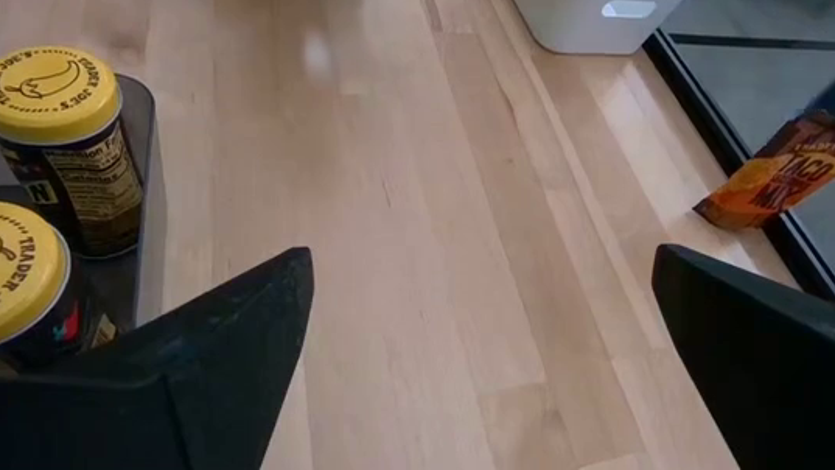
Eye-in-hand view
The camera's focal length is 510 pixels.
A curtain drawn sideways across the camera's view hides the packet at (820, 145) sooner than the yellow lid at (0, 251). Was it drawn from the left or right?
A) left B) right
B
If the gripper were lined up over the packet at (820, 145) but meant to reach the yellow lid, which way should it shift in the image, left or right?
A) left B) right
A
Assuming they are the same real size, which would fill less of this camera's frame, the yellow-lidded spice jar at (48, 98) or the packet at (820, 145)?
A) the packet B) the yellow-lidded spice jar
A
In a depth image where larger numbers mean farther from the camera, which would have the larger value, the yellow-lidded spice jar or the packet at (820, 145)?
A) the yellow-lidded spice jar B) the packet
B
